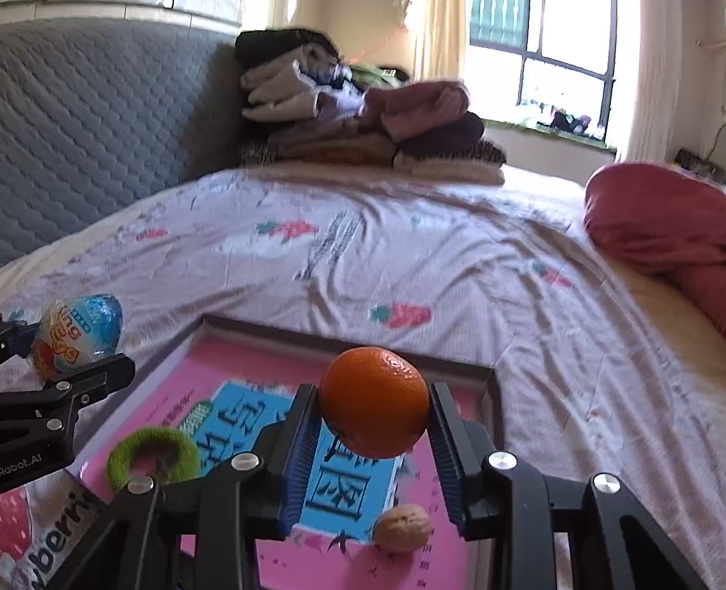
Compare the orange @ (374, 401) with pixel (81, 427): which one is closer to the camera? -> The orange @ (374, 401).
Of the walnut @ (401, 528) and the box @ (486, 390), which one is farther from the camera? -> The box.
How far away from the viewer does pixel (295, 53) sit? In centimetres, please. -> 114.2 centimetres.
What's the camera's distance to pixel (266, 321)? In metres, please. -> 0.406 metres.
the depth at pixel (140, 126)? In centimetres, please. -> 80.0 centimetres.
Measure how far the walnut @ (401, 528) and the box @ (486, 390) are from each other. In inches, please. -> 6.4 inches.
